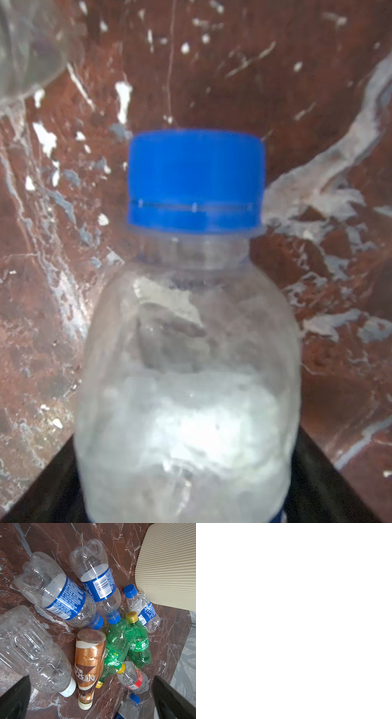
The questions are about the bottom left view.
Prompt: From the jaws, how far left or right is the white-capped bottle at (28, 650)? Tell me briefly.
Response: That's 7.4 centimetres left.

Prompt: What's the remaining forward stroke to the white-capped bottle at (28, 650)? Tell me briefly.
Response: 5.6 centimetres ahead.

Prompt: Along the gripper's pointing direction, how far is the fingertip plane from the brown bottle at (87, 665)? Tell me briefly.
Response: About 10.1 centimetres.

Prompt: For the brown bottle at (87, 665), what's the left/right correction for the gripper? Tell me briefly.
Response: About 0.4 centimetres left.

